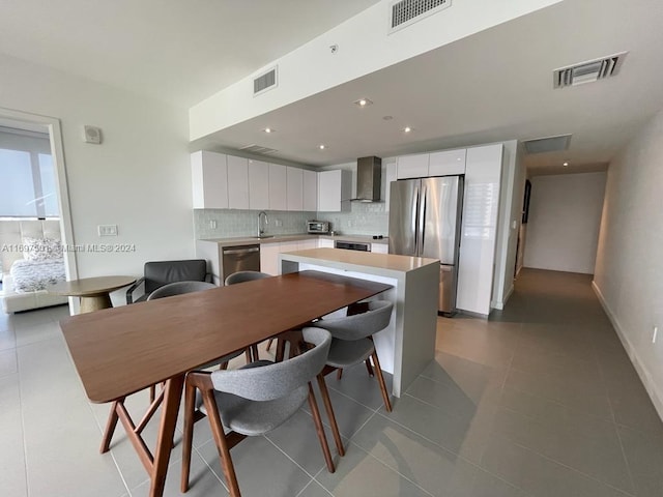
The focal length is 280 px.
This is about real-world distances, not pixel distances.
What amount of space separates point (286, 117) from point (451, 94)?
4.94 feet

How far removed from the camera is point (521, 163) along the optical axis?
4.07 meters

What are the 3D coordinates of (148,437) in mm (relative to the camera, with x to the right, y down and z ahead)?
(-1074, 1110, 1625)

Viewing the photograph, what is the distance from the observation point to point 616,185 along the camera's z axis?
412 cm

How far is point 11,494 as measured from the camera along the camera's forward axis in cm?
129

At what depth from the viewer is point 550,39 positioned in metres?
1.51

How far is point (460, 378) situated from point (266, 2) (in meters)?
3.03

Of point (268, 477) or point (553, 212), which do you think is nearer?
point (268, 477)

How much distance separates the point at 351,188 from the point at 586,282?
505 centimetres

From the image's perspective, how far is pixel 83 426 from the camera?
5.64ft

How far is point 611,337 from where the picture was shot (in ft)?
9.88

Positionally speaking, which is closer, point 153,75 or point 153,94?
point 153,75

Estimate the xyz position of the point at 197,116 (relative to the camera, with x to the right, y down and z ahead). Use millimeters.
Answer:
(-1727, -1700, 3562)

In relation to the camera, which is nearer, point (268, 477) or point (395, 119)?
point (268, 477)

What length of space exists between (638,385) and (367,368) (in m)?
2.10

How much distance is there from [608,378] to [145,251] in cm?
489

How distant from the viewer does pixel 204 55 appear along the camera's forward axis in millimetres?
2363

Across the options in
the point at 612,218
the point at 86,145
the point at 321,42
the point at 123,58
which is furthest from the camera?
the point at 612,218

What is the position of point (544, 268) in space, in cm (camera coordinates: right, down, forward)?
(527, 50, 686)

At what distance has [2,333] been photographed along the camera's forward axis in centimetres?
297

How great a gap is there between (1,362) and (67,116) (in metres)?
2.39

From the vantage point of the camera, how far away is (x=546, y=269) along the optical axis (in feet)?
22.2

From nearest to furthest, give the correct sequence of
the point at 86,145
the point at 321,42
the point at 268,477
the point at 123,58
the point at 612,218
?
1. the point at 268,477
2. the point at 321,42
3. the point at 123,58
4. the point at 86,145
5. the point at 612,218
